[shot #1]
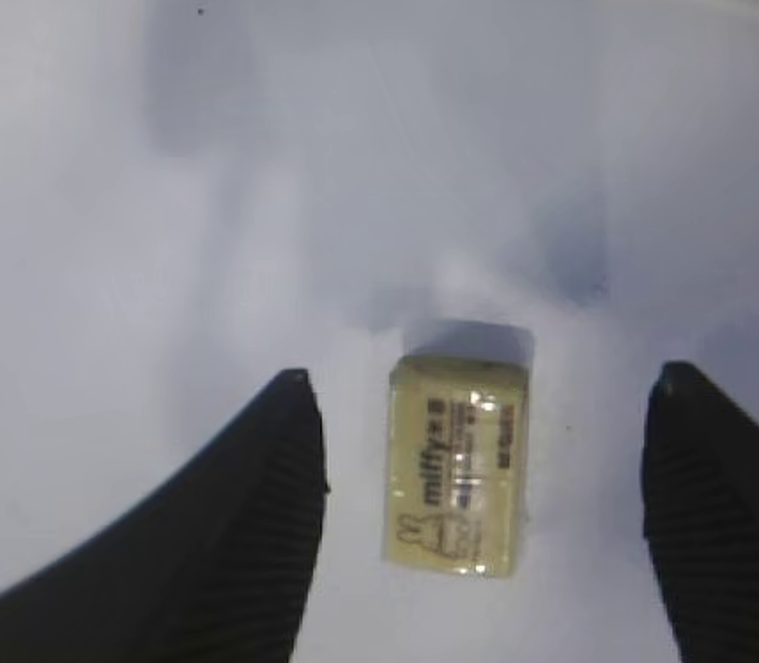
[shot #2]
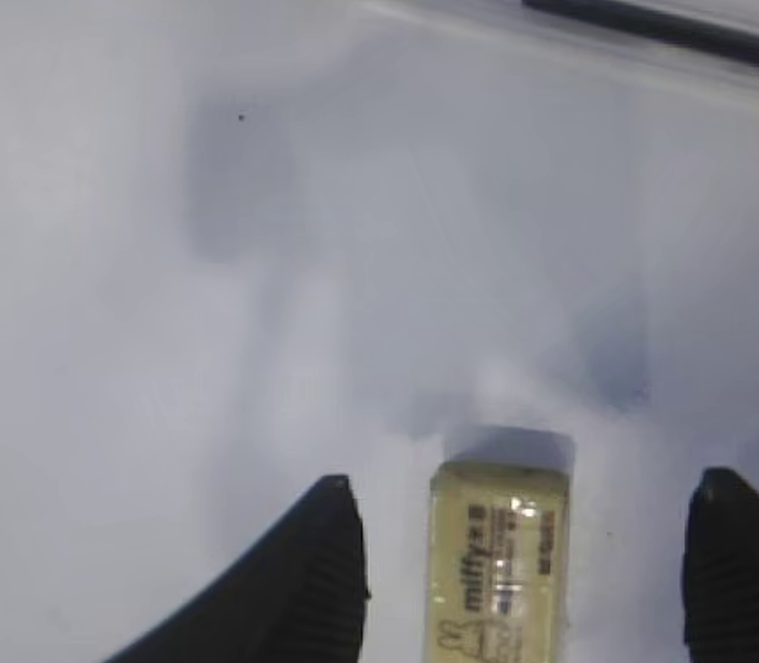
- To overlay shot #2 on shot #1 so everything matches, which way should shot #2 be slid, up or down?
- up
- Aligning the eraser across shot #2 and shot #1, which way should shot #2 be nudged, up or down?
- up
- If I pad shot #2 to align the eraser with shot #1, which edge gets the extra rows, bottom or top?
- bottom
